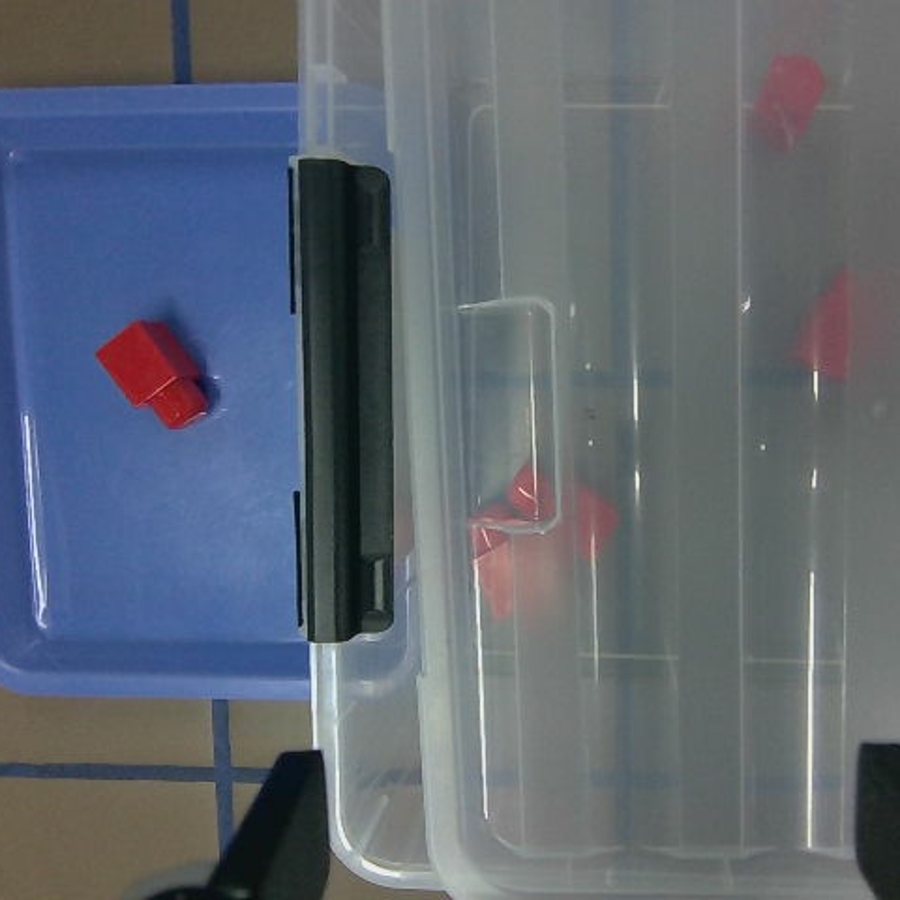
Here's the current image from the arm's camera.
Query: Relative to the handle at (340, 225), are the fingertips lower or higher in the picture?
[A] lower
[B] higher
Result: [A] lower
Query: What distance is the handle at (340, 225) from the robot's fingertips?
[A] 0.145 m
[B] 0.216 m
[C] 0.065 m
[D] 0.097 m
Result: [B] 0.216 m
